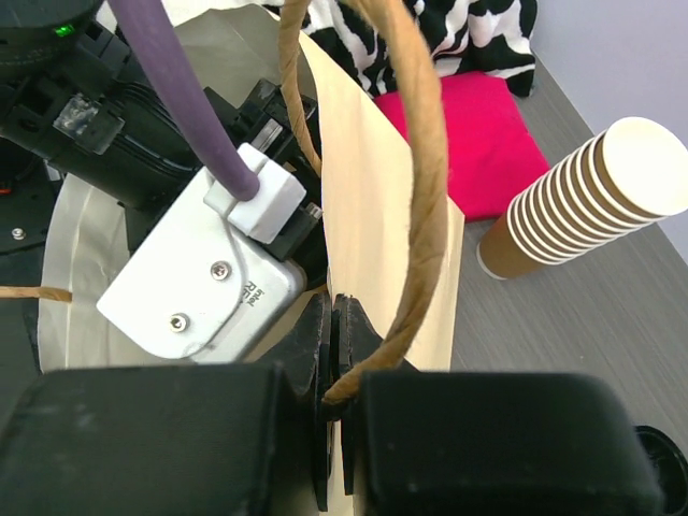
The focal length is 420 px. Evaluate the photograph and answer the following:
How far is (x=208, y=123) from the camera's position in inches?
3.33

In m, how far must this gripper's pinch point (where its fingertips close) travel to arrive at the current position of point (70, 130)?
0.117

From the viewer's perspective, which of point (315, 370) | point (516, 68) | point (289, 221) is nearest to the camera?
point (315, 370)

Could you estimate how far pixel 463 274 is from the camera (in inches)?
20.29

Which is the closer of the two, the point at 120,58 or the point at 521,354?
the point at 120,58

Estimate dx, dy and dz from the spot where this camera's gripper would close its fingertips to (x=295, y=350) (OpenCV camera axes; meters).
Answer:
(-0.008, 0.003, -0.056)

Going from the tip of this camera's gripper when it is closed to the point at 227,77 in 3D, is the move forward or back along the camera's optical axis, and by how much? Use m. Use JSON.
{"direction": "forward", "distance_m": 0.074}

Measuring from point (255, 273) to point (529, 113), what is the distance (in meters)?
0.665

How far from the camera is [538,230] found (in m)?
0.412

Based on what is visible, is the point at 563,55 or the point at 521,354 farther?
the point at 563,55

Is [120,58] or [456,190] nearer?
[120,58]

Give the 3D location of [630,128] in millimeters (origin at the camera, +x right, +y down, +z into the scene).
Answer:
(234, -106, 341)

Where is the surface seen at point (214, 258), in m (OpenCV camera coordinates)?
(-0.037, 0.000, 0.120)

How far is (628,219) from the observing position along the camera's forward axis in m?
0.340

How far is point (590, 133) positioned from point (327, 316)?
721 millimetres

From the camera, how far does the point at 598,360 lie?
1.695 feet

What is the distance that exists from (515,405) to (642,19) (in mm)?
746

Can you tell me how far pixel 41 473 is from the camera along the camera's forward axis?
0.030m

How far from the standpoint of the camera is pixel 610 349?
20.78 inches

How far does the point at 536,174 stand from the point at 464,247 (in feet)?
0.510

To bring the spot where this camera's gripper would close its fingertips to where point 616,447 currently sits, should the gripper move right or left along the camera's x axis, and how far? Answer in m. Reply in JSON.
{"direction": "right", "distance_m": 0.023}

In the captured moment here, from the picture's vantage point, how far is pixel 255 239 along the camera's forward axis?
0.377ft

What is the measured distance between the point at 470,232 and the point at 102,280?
434 mm

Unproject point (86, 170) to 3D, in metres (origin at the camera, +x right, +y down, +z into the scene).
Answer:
(-0.103, -0.035, 0.165)

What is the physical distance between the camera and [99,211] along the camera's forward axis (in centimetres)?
21.5

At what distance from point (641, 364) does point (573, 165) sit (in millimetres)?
328

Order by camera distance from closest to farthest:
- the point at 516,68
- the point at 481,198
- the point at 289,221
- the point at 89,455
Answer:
the point at 89,455, the point at 289,221, the point at 481,198, the point at 516,68
